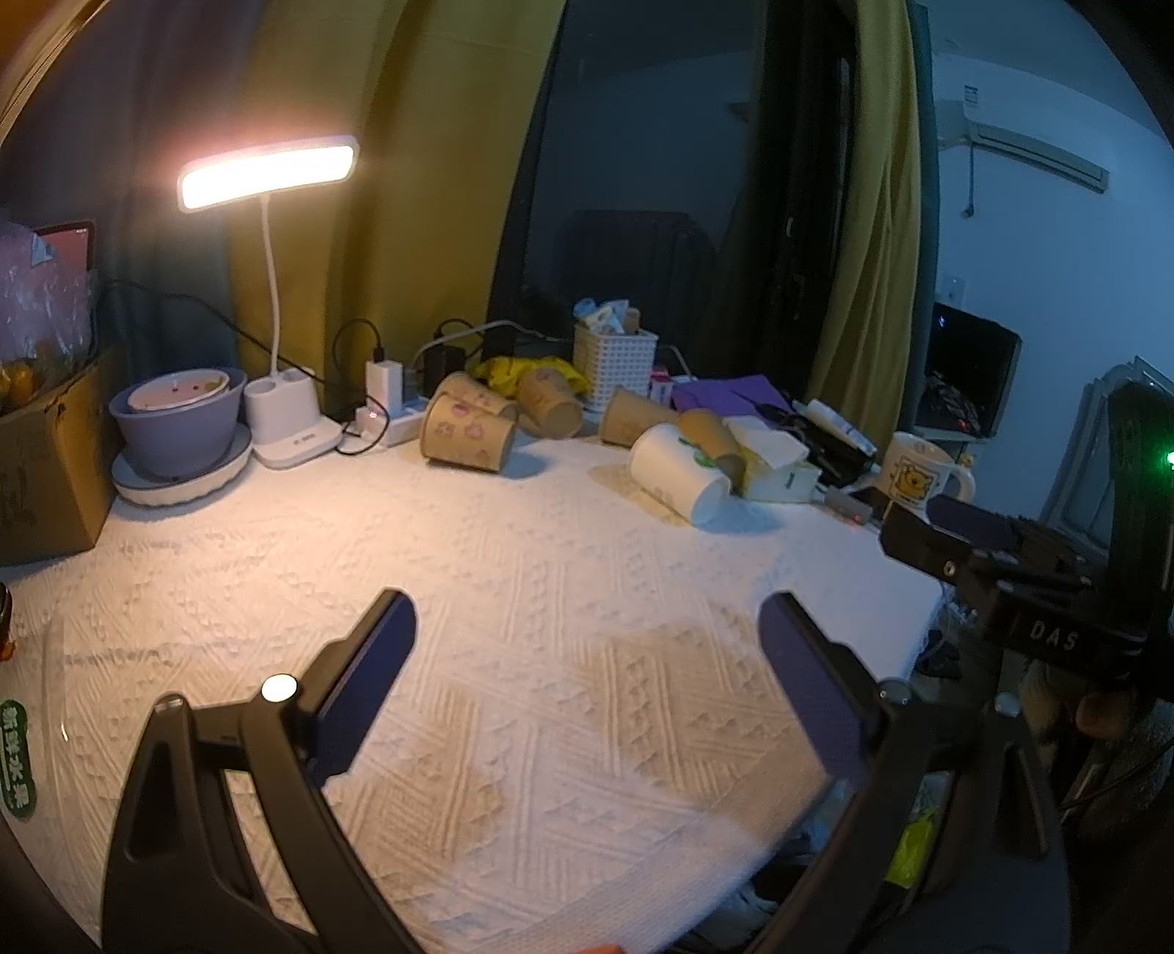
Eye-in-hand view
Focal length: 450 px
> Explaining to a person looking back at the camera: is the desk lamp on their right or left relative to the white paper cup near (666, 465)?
right
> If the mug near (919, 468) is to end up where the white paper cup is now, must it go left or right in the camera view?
left
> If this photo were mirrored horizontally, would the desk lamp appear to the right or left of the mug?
right
